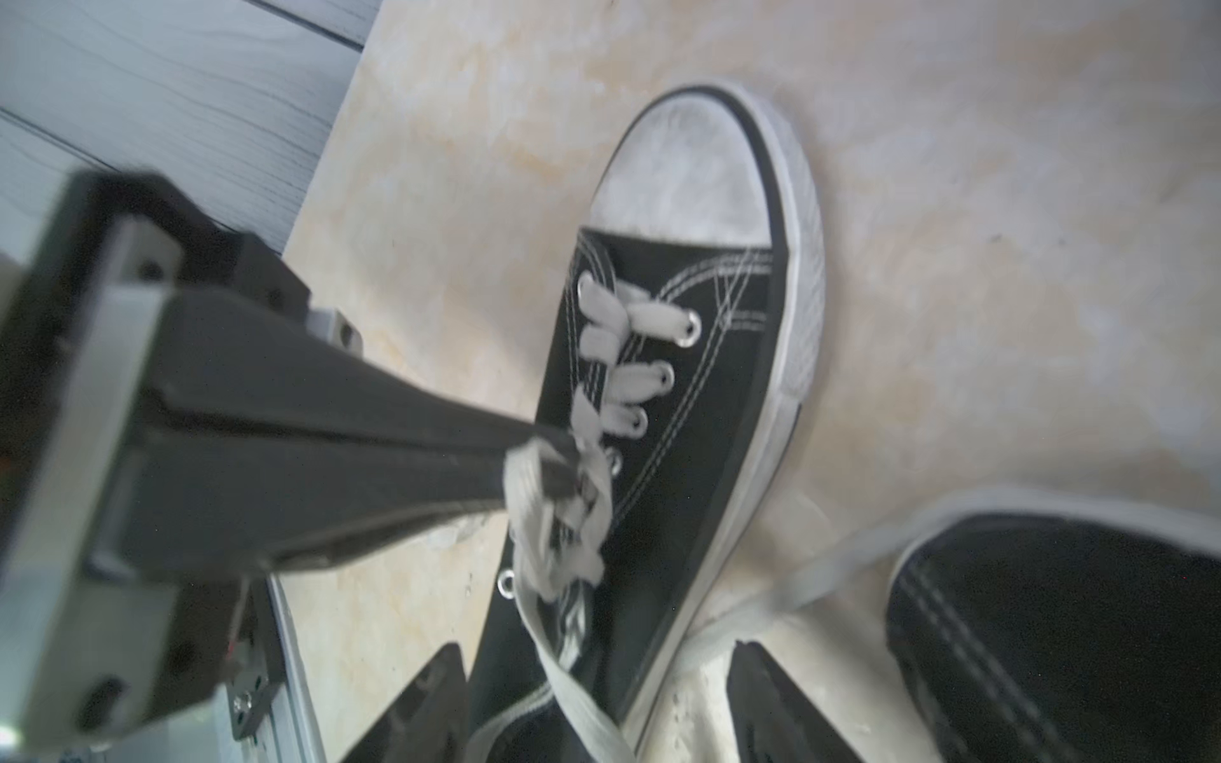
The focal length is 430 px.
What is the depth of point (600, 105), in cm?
20.5
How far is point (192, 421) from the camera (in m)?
0.067
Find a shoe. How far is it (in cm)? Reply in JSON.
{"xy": [689, 327], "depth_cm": 12.5}
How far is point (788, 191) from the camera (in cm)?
11.6
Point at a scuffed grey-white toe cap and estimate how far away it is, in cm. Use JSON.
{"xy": [680, 192], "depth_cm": 13.0}
